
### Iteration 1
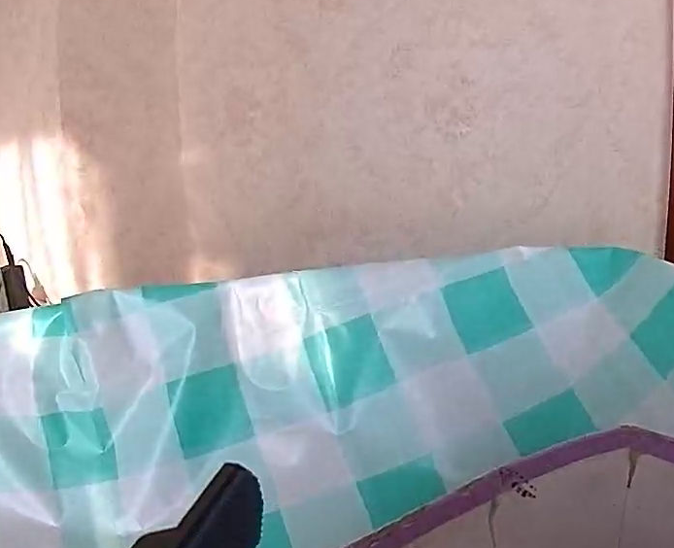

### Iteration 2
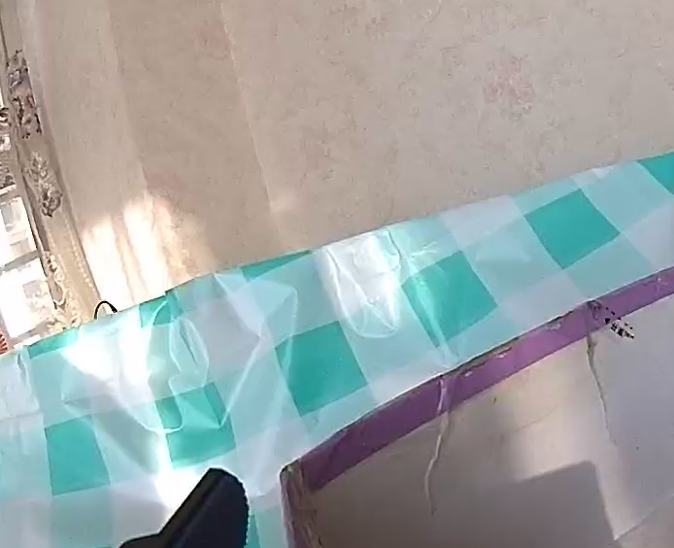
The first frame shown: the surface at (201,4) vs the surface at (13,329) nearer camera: surface at (13,329)
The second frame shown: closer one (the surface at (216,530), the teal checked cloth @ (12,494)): surface at (216,530)
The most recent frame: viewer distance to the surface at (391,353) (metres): 0.437
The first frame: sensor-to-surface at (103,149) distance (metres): 0.873
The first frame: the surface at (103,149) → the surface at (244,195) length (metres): 0.243
